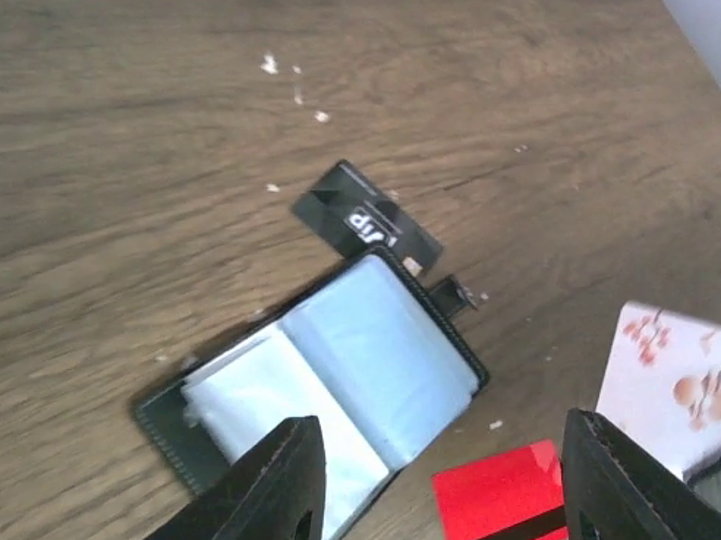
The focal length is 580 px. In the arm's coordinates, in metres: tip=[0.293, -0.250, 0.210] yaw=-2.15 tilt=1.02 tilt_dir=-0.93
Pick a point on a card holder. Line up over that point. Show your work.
Card holder: at (182, 439)
Going straight down, the gripper lands at: (226, 508)
Error right in the image ≈ -0.024 m
Error up in the image ≈ 0.026 m
Image right, in the arm's axes = (cos(yaw), sin(yaw)) = (cos(-2.15), sin(-2.15)) = (-0.547, -0.837)
Image up, in the arm's axes = (-sin(yaw), cos(yaw)) = (0.837, -0.547)
Move = error right * image right + error up * image up = -0.024 * (-0.547, -0.837) + 0.026 * (0.837, -0.547) = (0.035, 0.006) m
Target = tip + move = (0.293, -0.250) + (0.035, 0.006) = (0.328, -0.244) m
Length of the move = sqrt(0.035^2 + 0.006^2) = 0.036 m
Already lined up (within 0.02 m)? 0.036 >= 0.02, so no
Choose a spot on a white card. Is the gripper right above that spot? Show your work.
White card: at (674, 365)
Going straight down, the gripper lands at: (226, 508)
Error right in the image ≈ 0.150 m
Error up in the image ≈ 0.052 m
Image right, in the arm's axes = (cos(yaw), sin(yaw)) = (cos(-2.15), sin(-2.15)) = (-0.547, -0.837)
Image up, in the arm's axes = (-sin(yaw), cos(yaw)) = (0.837, -0.547)
Move = error right * image right + error up * image up = 0.150 * (-0.547, -0.837) + 0.052 * (0.837, -0.547) = (-0.039, -0.154) m
Target = tip + move = (0.293, -0.250) + (-0.039, -0.154) = (0.254, -0.404) m
Length of the move = sqrt((-0.039)^2 + (-0.154)^2) = 0.159 m
Lined up (within 0.02 m)? 0.159 >= 0.02, so no
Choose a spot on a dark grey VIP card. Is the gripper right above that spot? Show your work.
Dark grey VIP card: at (345, 208)
Going straight down, the gripper lands at: (226, 508)
Error right in the image ≈ 0.041 m
Error up in the image ≈ 0.163 m
Image right, in the arm's axes = (cos(yaw), sin(yaw)) = (cos(-2.15), sin(-2.15)) = (-0.547, -0.837)
Image up, in the arm's axes = (-sin(yaw), cos(yaw)) = (0.837, -0.547)
Move = error right * image right + error up * image up = 0.041 * (-0.547, -0.837) + 0.163 * (0.837, -0.547) = (0.114, -0.123) m
Target = tip + move = (0.293, -0.250) + (0.114, -0.123) = (0.407, -0.373) m
Length of the move = sqrt(0.114^2 + (-0.123)^2) = 0.168 m
Lined up (within 0.02 m)? 0.168 >= 0.02, so no
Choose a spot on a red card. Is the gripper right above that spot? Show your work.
Red card: at (501, 508)
Going straight down, the gripper lands at: (226, 508)
Error right in the image ≈ 0.145 m
Error up in the image ≈ 0.003 m
Image right, in the arm's axes = (cos(yaw), sin(yaw)) = (cos(-2.15), sin(-2.15)) = (-0.547, -0.837)
Image up, in the arm's axes = (-sin(yaw), cos(yaw)) = (0.837, -0.547)
Move = error right * image right + error up * image up = 0.145 * (-0.547, -0.837) + 0.003 * (0.837, -0.547) = (-0.077, -0.123) m
Target = tip + move = (0.293, -0.250) + (-0.077, -0.123) = (0.216, -0.373) m
Length of the move = sqrt((-0.077)^2 + (-0.123)^2) = 0.145 m
Lined up (within 0.02 m)? 0.145 >= 0.02, so no
